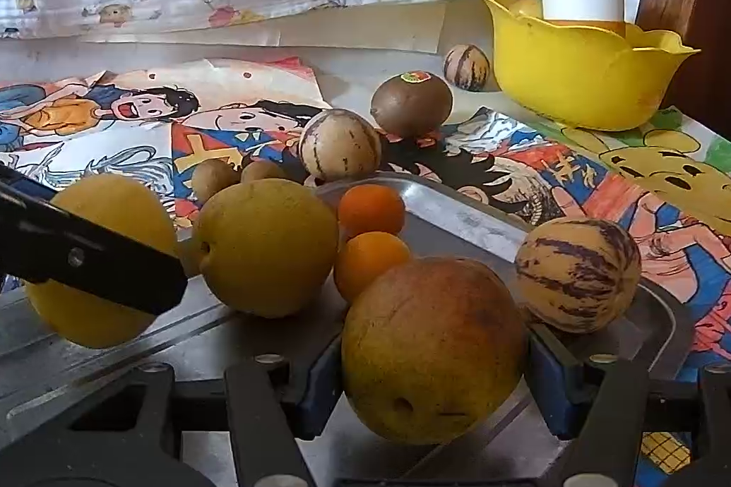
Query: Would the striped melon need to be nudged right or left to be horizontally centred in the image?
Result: Left
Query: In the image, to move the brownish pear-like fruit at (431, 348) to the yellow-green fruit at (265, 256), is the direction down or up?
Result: Up
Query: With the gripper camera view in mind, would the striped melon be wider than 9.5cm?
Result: No
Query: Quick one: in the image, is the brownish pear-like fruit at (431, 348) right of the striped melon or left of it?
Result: Left
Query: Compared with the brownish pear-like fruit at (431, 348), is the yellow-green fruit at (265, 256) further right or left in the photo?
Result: Left
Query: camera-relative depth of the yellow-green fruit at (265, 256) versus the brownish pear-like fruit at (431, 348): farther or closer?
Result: Farther
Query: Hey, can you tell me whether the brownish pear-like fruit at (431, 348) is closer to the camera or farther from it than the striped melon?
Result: Closer
